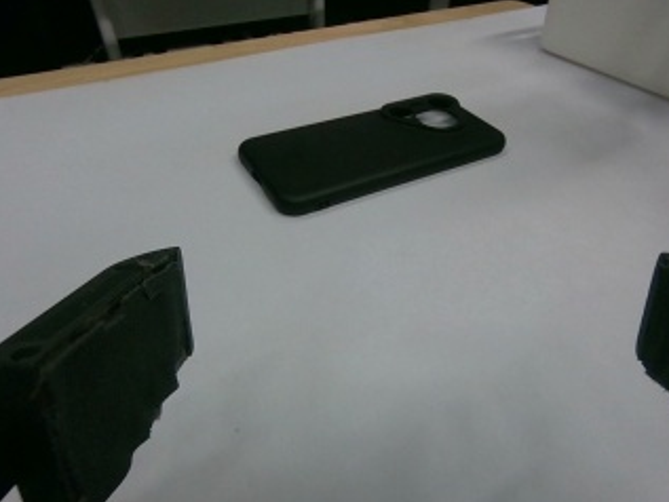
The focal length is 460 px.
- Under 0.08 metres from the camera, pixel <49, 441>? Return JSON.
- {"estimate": true}
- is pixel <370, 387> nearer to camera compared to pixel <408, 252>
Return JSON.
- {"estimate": true}
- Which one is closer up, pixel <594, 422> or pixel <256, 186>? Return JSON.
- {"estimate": "pixel <594, 422>"}
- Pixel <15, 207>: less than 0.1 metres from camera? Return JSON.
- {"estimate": false}
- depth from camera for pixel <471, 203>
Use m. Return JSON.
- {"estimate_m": 0.256}
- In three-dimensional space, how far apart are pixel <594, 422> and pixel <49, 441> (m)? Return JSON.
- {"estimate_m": 0.167}
